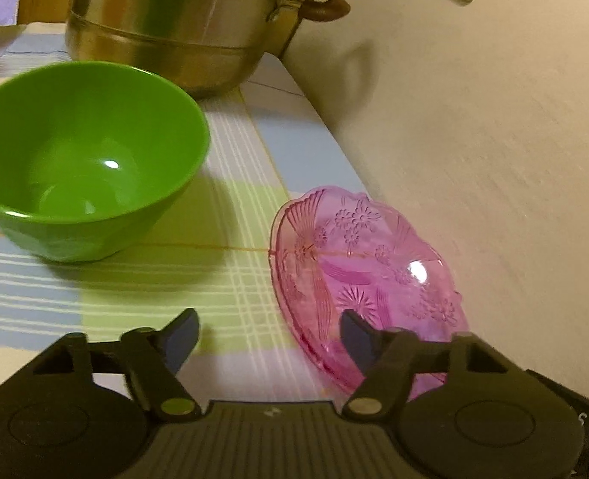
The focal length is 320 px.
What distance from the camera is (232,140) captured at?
1.009ft

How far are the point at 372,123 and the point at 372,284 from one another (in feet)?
0.690

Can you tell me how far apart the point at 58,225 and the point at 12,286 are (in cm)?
8.7

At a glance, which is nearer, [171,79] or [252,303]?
[252,303]

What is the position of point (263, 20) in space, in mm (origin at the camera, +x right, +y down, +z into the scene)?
(-27, -220, 266)

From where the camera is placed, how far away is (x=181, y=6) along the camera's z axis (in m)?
0.211

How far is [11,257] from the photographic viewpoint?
0.457ft

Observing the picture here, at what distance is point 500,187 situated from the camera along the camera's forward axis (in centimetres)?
24.0

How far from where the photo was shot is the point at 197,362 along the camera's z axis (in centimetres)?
16.6

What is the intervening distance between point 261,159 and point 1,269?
0.249 metres

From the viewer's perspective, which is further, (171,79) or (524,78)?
(171,79)

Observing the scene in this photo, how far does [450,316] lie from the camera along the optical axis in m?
0.244

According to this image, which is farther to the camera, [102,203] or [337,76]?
[337,76]

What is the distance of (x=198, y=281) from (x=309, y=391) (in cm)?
10.0

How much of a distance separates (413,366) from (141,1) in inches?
12.45

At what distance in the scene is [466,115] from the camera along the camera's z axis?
26.4 centimetres

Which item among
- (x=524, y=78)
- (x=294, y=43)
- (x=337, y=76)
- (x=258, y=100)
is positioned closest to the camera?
(x=524, y=78)

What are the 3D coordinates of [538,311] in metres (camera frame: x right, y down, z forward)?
(0.206, 0.060, 0.205)

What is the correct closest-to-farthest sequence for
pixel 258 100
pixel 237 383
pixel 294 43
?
pixel 237 383
pixel 258 100
pixel 294 43

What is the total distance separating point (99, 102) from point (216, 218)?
12.5 cm

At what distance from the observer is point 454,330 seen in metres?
0.232

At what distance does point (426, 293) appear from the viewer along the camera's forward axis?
265 millimetres

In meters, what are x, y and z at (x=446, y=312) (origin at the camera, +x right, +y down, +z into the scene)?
(0.132, 0.062, 0.248)
